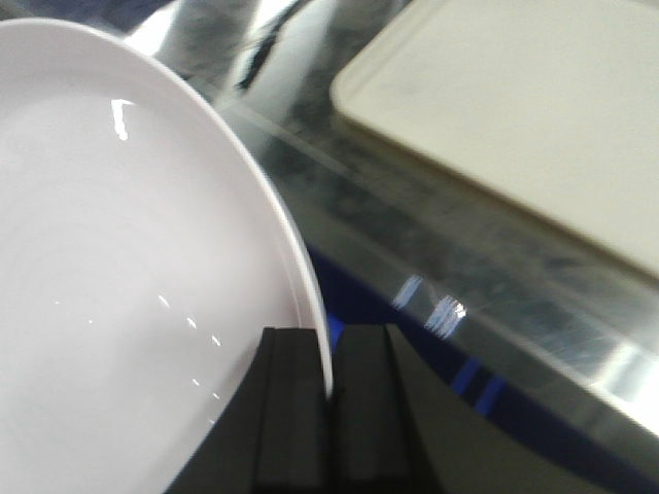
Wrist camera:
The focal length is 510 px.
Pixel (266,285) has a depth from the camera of 0.146 meters.
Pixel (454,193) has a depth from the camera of 0.349 meters.
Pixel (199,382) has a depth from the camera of 0.156 meters.
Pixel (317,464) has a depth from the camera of 0.076 meters.
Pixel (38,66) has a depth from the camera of 0.150 meters.
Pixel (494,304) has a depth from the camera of 0.301 meters.
